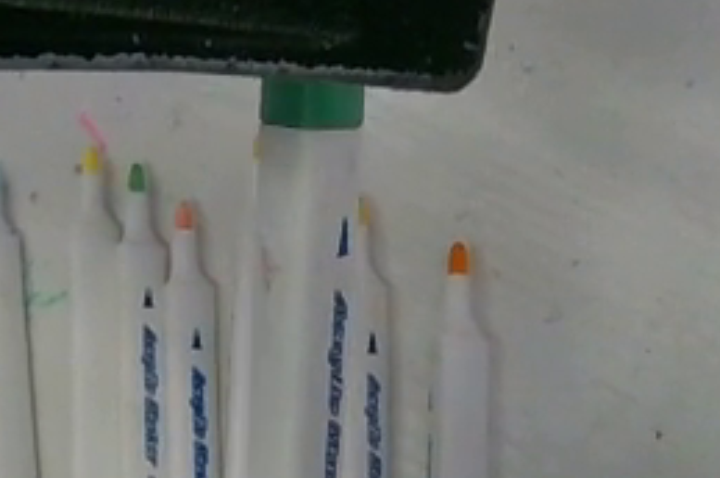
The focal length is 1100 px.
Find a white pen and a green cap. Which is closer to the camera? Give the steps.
White pen: at (12, 468), depth ≈ 27.7 cm
Green cap: at (315, 106), depth ≈ 14.1 cm
Comparison: 14.1 < 27.7
Answer: green cap
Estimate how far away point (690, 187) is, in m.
0.219
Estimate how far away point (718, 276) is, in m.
0.216
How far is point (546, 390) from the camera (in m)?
0.229
